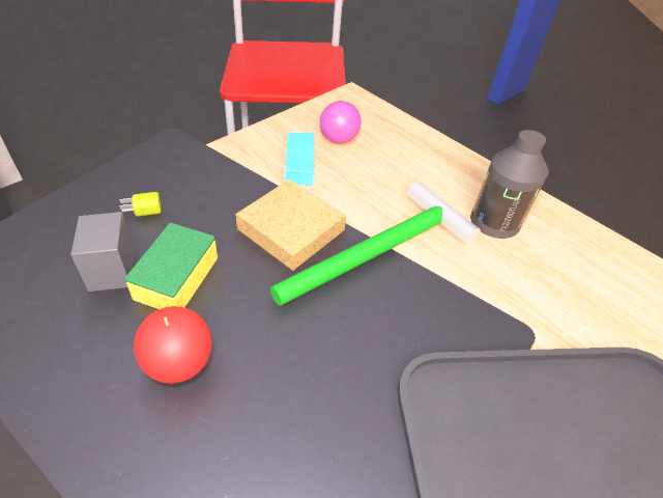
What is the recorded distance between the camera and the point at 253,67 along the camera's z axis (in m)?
1.77

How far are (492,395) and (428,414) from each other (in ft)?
0.24

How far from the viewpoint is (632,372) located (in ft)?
1.77

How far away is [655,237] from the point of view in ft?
6.47

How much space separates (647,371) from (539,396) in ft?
0.42

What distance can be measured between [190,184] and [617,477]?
0.61m

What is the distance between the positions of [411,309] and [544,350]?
0.469 ft

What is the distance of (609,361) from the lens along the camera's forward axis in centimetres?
54.8

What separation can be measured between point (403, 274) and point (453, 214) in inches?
4.45

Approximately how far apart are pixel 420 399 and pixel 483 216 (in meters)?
0.28

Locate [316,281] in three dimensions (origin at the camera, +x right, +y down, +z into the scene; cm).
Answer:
(-1.8, 3.8, 57.1)

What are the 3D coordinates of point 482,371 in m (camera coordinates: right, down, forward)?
(0.157, 0.129, 0.526)

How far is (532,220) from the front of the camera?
699 mm

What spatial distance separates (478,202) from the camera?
0.67 metres

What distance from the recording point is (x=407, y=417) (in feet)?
1.55

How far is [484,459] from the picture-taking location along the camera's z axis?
464 mm

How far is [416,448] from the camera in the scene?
454mm

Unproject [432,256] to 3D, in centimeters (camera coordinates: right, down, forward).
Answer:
(12.9, 1.0, 63.8)
